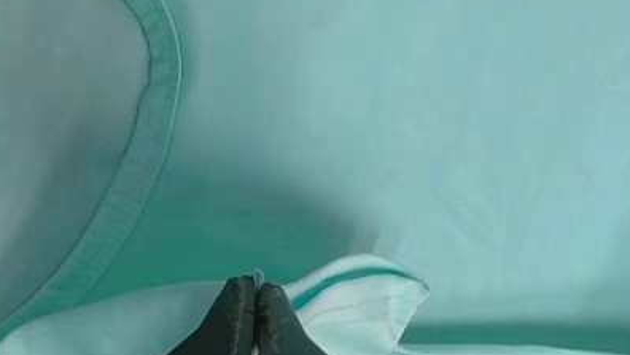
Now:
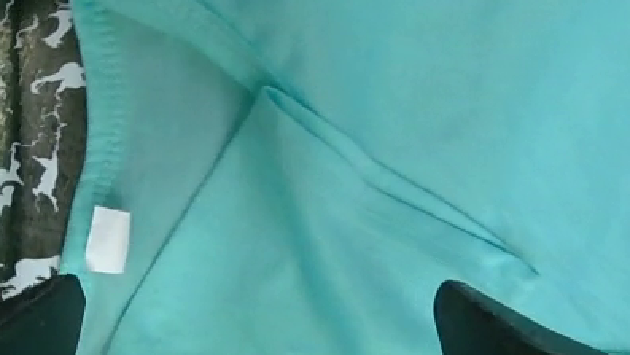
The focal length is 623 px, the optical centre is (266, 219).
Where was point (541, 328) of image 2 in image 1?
on the gripper
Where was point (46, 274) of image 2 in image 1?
out of view
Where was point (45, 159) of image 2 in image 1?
out of view
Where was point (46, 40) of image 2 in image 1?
out of view
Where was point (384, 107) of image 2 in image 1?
out of view
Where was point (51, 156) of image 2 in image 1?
out of view
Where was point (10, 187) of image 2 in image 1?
out of view
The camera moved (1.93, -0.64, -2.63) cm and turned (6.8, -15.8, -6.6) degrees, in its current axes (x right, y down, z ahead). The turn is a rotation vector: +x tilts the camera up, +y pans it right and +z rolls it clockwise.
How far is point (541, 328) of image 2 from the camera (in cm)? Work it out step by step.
Same point in image 1: it moves with the camera, so can't triangulate
Depth by eye ≈ 11.4 cm
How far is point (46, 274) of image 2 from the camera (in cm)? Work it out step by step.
Same point in image 1: out of view, so can't triangulate
Depth by eye ≈ 25.0 cm
